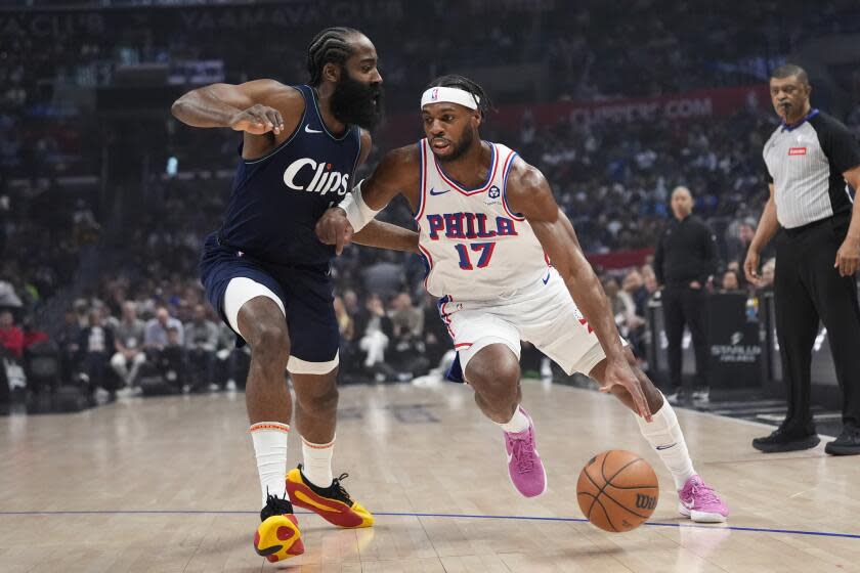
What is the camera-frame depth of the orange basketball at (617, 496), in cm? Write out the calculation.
Opposite edges: (617, 449), (617, 532)
Physical size parallel to the image plane ≈ 29.8 cm
Size in the image = 532 - 449 = 83 px
Focal length ≈ 1010 px
Depth = focal length · physical size / size in the image = 1010 · 29.8 / 83 = 362.6 cm
